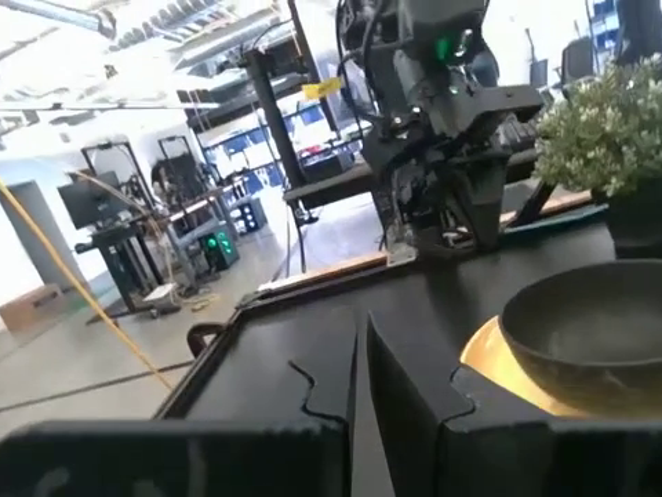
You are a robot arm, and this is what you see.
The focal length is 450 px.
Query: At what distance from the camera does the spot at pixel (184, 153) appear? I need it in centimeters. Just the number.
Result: 516.8
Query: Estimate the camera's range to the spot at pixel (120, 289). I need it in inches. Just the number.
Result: 179.3
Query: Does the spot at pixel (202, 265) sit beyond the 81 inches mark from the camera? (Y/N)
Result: Y
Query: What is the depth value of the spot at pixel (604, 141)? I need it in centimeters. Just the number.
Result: 49.4
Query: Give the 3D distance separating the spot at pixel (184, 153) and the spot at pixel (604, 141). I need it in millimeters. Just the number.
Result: 5184
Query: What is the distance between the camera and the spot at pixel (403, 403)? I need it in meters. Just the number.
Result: 0.077
